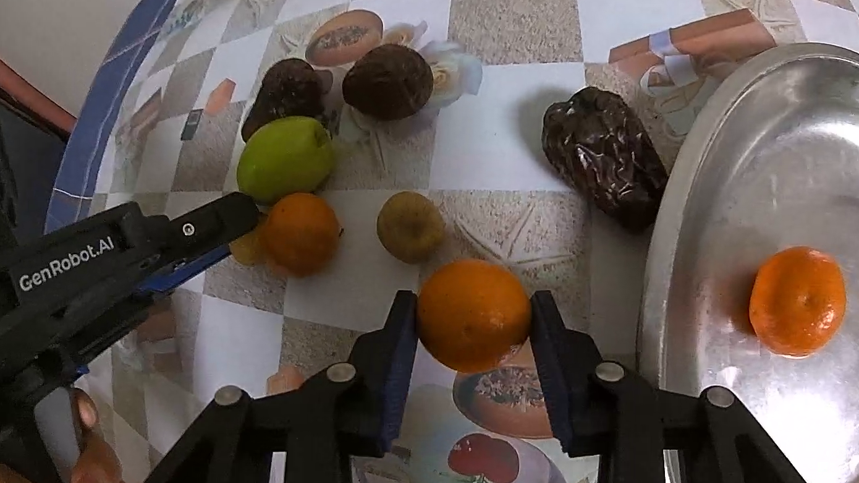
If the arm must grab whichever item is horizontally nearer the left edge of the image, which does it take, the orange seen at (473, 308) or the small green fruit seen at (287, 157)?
The small green fruit.
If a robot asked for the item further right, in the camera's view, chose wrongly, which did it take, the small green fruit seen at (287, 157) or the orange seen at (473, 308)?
The small green fruit.
